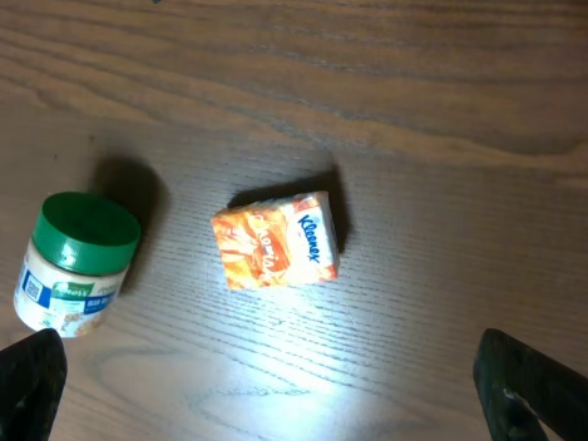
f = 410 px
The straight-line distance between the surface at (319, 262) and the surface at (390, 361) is 10.0cm.
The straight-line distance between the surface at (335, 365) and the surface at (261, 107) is 18.7cm.
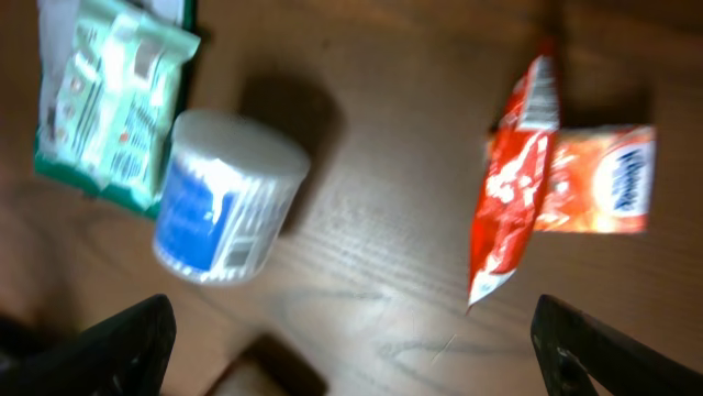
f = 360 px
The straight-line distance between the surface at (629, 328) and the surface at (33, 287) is 53.9cm.
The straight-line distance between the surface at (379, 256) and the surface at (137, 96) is 20.1cm.
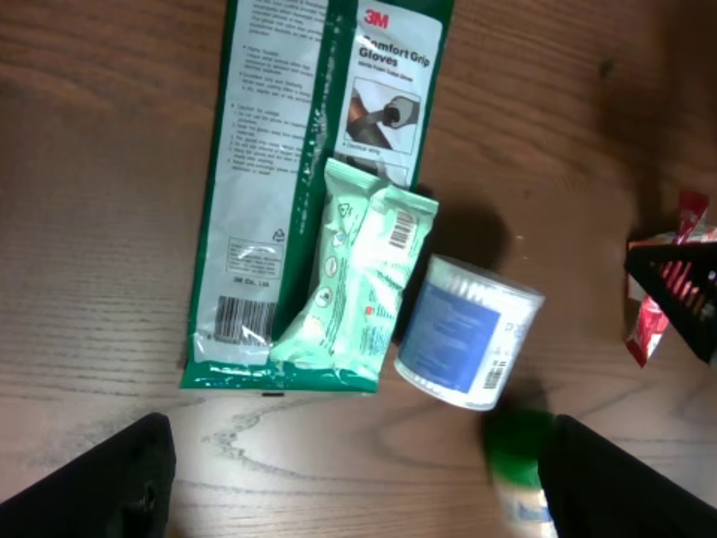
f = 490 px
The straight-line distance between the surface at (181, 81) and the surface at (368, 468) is 30.9cm.
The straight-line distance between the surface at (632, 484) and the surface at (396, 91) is 28.6cm.
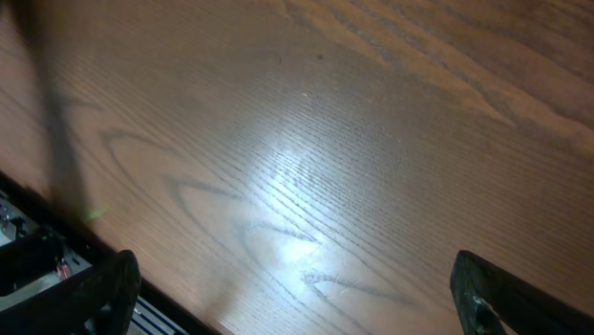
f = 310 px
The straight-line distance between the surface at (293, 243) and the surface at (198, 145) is 14.9cm.
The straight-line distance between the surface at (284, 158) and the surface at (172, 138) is 13.7cm.
